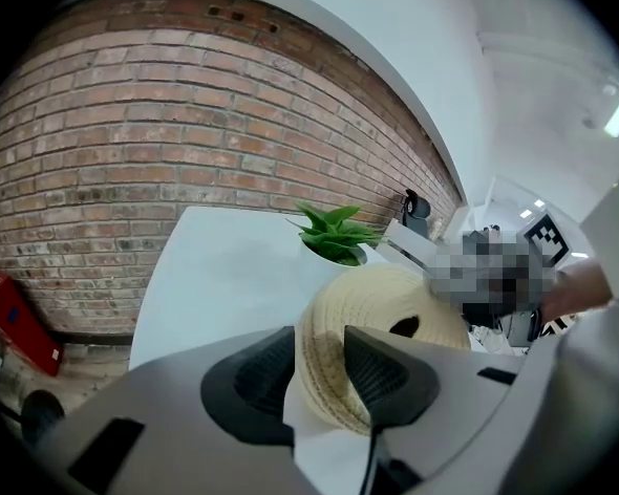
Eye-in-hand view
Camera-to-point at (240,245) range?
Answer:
Around 34.9 cm.
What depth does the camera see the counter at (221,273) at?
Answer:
Around 26.0 cm.
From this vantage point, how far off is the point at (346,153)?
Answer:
Around 62.3 cm.
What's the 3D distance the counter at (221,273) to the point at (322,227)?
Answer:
Around 19.3 cm.
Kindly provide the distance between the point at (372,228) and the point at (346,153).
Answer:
Around 53.8 cm.
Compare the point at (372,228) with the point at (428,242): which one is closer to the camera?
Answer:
The point at (428,242).
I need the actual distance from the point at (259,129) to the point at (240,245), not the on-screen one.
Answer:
Around 38.5 cm.
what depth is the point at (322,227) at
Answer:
Around 20.7 cm.
